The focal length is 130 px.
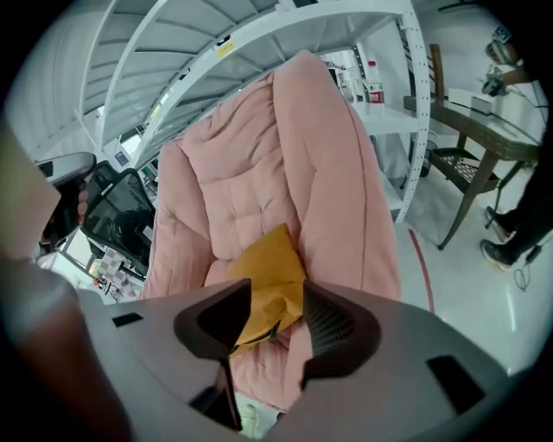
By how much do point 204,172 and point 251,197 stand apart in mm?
196

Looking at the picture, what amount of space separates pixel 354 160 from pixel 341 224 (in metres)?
0.081

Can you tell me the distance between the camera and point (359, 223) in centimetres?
12.9

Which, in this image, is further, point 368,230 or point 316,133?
point 316,133

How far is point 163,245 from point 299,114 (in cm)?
52.5

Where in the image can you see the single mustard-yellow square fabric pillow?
(264, 258)

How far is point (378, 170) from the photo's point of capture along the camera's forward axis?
12.6 cm

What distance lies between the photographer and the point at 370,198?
0.124 metres

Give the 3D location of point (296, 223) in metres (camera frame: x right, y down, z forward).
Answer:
(0.048, 0.013, 0.324)

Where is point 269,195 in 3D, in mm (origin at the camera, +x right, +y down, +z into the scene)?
(-22, -60, 341)

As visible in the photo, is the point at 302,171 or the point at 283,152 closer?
the point at 302,171

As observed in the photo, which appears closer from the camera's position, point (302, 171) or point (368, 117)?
point (302, 171)

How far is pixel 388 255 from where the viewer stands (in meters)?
0.108

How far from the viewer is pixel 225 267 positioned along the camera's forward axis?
43.7cm

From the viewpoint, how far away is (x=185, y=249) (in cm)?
38.1

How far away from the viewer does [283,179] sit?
31.6 centimetres

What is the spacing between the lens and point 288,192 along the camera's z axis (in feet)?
1.044

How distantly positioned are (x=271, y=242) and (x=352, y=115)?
232 mm
